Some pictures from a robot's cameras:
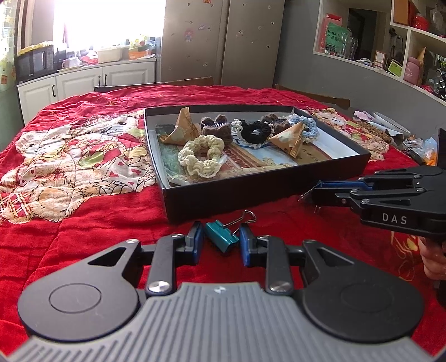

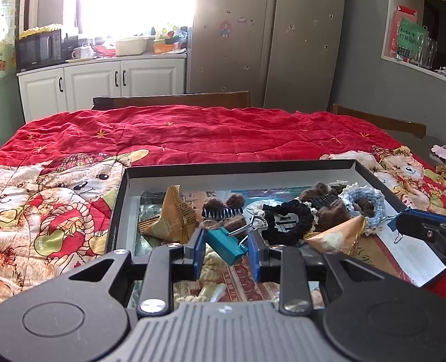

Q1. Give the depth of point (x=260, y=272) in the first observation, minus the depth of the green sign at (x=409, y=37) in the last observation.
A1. -25.8 in

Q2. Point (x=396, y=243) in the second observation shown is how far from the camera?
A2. 9.0 in

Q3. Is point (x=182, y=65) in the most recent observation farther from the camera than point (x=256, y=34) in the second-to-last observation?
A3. Yes

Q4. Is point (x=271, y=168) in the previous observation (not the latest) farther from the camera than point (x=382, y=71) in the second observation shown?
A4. No

